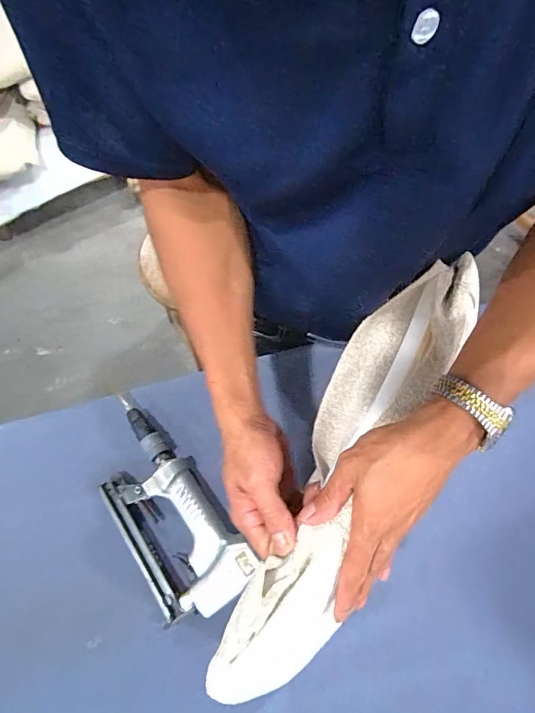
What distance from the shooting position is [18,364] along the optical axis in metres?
1.482

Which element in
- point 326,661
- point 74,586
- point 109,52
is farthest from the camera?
point 74,586

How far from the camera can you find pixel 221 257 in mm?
399

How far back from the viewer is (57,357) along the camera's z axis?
4.740ft

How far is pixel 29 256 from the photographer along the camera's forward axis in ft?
5.059

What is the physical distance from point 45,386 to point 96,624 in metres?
1.031

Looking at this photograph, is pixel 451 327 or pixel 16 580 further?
pixel 16 580

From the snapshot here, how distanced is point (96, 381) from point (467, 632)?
126.3 centimetres

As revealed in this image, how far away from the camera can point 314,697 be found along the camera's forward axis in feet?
1.481

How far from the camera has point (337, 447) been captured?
0.404 metres

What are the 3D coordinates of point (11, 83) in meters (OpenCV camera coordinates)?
(-0.830, -0.886, 1.520)

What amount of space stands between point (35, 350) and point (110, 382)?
0.857ft

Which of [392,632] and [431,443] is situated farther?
[392,632]

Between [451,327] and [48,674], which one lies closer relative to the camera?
[451,327]

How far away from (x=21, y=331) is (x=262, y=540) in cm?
142.1

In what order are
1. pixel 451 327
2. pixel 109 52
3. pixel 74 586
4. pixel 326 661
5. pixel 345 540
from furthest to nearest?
pixel 74 586 → pixel 326 661 → pixel 451 327 → pixel 345 540 → pixel 109 52

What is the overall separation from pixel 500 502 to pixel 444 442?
305 millimetres

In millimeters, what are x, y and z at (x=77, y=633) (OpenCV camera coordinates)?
(-215, 316, 500)

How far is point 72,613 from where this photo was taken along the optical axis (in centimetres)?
50.7

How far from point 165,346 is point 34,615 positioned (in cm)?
97.8

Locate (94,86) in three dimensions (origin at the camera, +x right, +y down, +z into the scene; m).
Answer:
(-0.110, -0.172, 0.295)

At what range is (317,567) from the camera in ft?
1.098

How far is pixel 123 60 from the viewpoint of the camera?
282mm
